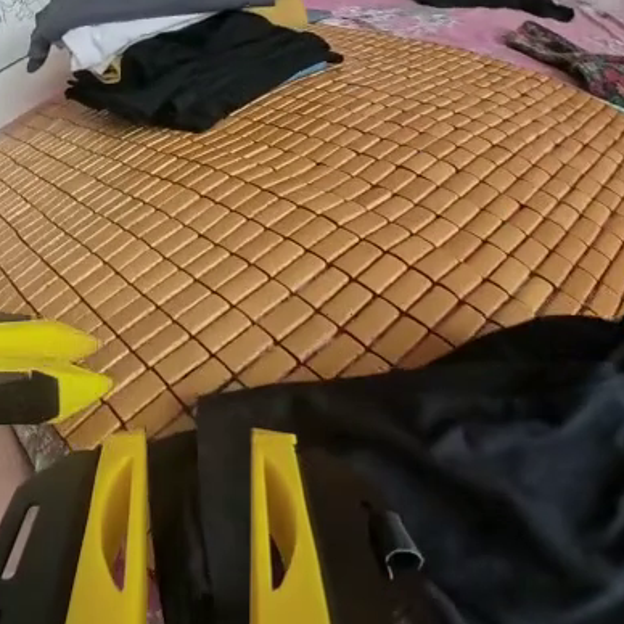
The distance from the camera to the spot at pixel (x=222, y=84) is 0.57 metres.
The segment joining the spot at pixel (x=245, y=361) and the spot at pixel (x=110, y=124) has a length of 0.54 metres.
The distance from the camera to the spot at pixel (x=245, y=361) is 0.30 metres.
The spot at pixel (x=521, y=225) lies at a distance from the spot at pixel (x=131, y=217) of about 0.37 metres.
The spot at pixel (x=261, y=111) and the spot at pixel (x=521, y=225) differ in depth, and the closer of them is the spot at pixel (x=521, y=225).
In camera coordinates, the spot at pixel (x=131, y=217) has a depth of 0.45 metres.
Measured from the camera, the spot at pixel (x=110, y=124) is 0.65 metres away.
